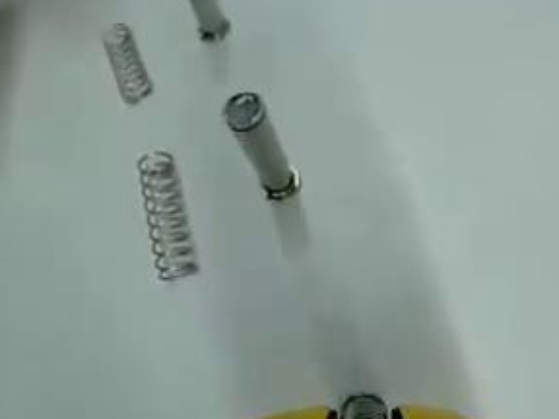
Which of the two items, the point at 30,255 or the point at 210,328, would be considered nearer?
the point at 210,328

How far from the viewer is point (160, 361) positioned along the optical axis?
149 millimetres

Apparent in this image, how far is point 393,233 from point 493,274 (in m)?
0.042

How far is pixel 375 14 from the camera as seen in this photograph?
184 millimetres

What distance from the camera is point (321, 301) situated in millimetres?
145

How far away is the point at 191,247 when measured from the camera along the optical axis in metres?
0.161

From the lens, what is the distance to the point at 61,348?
159mm

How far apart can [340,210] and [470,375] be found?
79 millimetres

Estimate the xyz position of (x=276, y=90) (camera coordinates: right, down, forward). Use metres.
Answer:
(-0.002, -0.053, 0.178)

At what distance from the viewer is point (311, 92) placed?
17.4 centimetres

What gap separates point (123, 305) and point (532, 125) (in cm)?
19.0

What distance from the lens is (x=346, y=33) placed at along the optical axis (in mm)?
182

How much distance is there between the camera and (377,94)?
168 millimetres

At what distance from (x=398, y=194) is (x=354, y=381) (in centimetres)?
7.2

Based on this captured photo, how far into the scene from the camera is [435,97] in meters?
0.163

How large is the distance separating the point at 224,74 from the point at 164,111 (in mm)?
33

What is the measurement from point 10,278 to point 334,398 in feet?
0.548

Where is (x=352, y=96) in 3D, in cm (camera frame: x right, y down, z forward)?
(3.0, -4.9, 17.0)

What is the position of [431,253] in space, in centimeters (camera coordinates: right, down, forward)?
(5.6, 1.6, 14.3)

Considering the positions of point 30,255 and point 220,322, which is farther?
point 30,255
